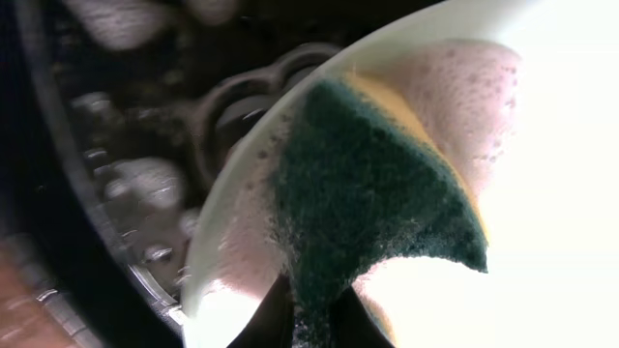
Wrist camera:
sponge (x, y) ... (376, 193)
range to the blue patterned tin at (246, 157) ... Not visible
